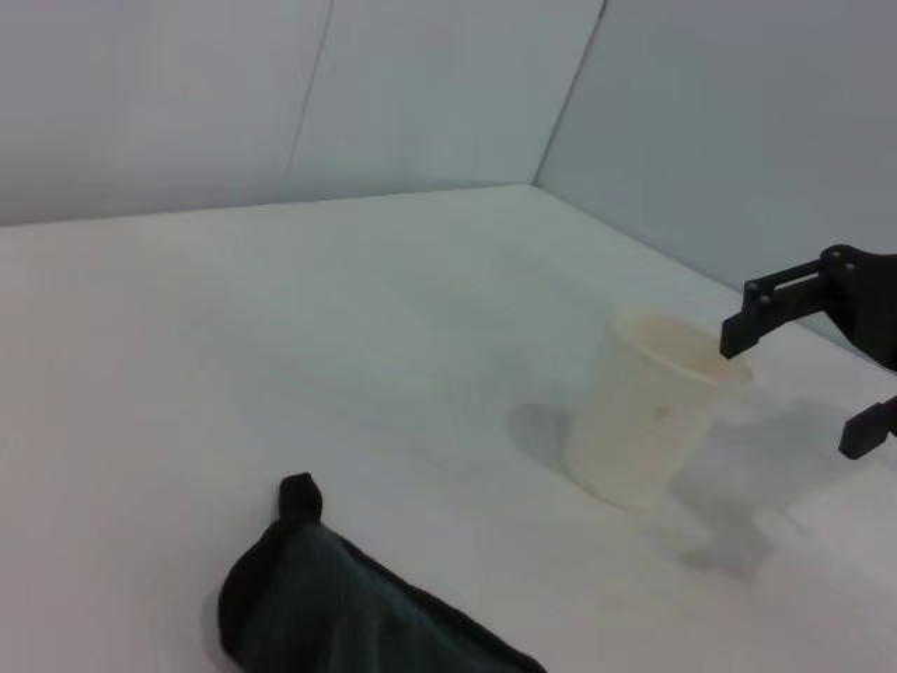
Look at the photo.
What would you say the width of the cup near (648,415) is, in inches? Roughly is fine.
About 2 in.
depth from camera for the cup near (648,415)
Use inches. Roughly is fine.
That's 15 in.
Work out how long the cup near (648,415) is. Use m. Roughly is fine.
Best guess, 0.10 m.
